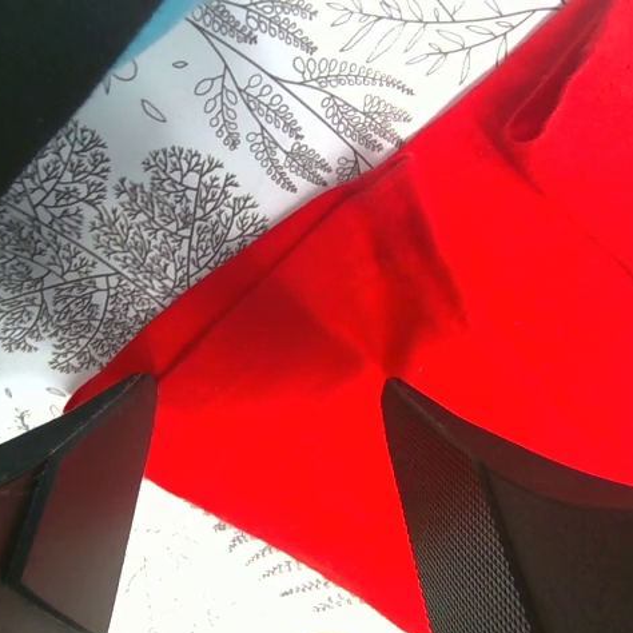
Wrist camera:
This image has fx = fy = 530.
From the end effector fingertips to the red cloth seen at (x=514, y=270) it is 78 mm.
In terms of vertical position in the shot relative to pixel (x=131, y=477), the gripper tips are further up.
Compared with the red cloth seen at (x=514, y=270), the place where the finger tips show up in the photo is lower.
